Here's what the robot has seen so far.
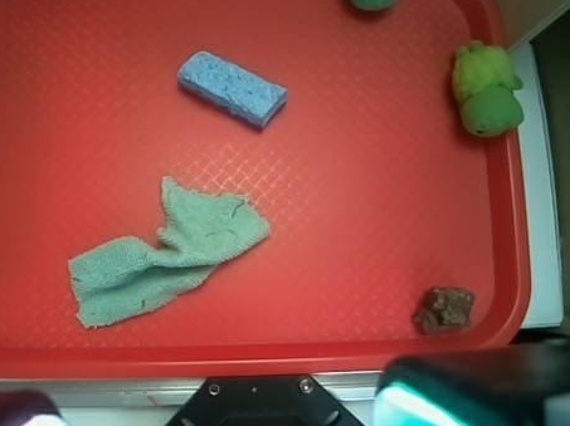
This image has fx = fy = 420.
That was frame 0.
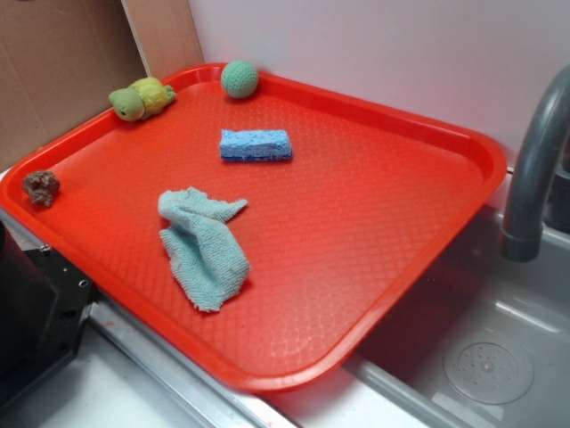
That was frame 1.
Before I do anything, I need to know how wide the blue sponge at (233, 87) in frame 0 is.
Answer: roughly 3.0 centimetres
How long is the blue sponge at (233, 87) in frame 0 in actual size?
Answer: It's about 7.2 centimetres long.
